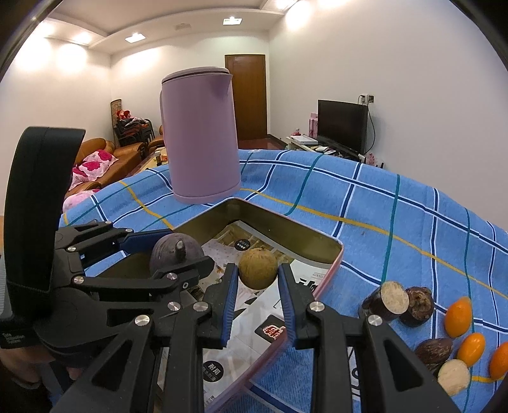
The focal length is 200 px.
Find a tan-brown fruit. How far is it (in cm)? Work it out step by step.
Pixel: (258, 266)
Opposite edges: (257, 248), (257, 289)
Size in the image = 289 - 248 = 41 px
Real size ≈ 2.6 cm
Depth = focal length · real size / size in the image = 200 · 2.6 / 41 = 12.7 cm
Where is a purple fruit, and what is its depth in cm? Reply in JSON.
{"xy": [175, 248], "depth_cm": 14.1}
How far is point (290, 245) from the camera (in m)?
0.218
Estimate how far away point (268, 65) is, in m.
3.283
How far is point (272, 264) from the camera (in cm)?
12.0
